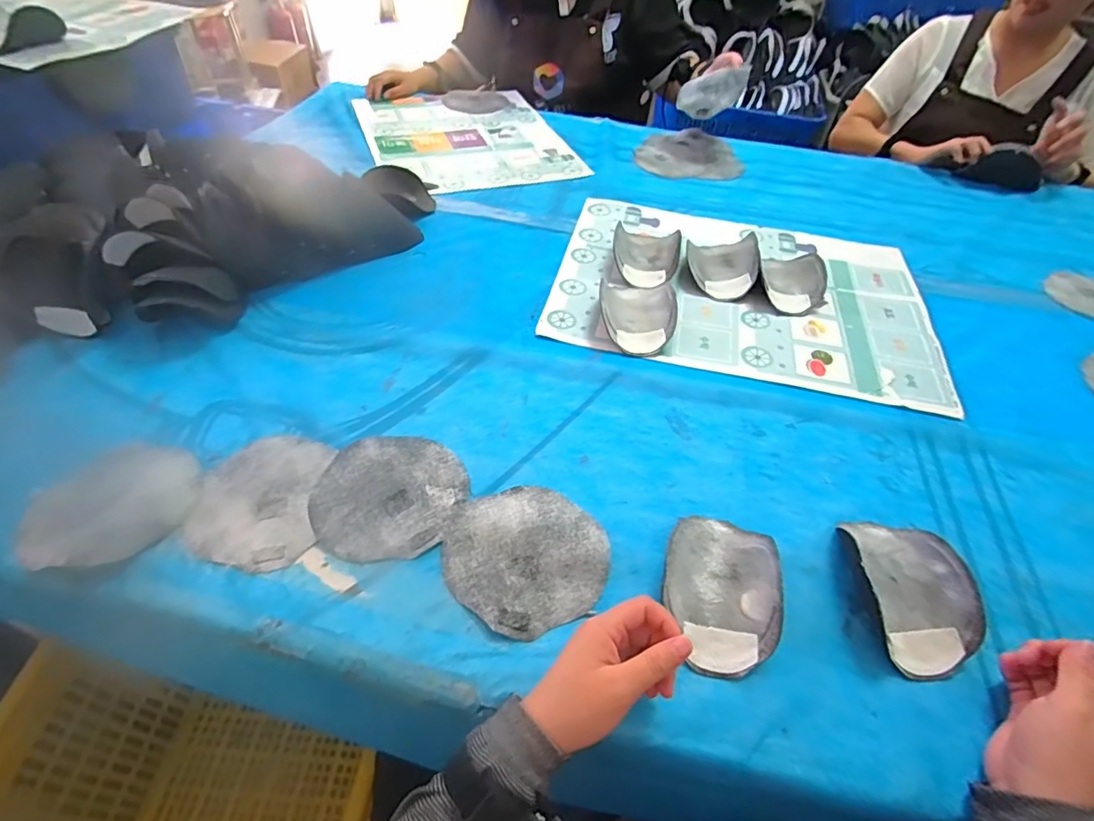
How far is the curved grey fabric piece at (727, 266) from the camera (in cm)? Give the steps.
Edge pixels: (687, 263), (760, 263)
Physical size ≈ 10.8 cm
Size in pixels = 760 - 687 = 73 px
Focal length ≈ 540 px
Depth = focal length · physical size / size in pixels = 540 · 10.8 / 73 = 79.9 cm
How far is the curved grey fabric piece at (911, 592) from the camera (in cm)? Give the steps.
Edge pixels: (873, 523), (937, 679)
Physical size ≈ 15.0 cm
Size in pixels = √((937 - 873)² + (679 - 523)²) = 169 px
Depth = focal length · physical size / size in pixels = 540 · 15.0 / 169 = 47.9 cm
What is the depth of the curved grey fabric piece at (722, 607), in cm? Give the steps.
Edge pixels: (722, 521), (723, 678)
Physical size ≈ 13.7 cm
Size in pixels = √((723 - 722)² + (678 - 521)²) = 157 px
Depth = focal length · physical size / size in pixels = 540 · 13.7 / 157 = 47.1 cm
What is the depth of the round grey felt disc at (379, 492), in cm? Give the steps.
Edge pixels: (308, 498), (468, 498)
Physical size ≈ 15.8 cm
Size in pixels = 468 - 308 = 160 px
Depth = focal length · physical size / size in pixels = 540 · 15.8 / 160 = 53.3 cm
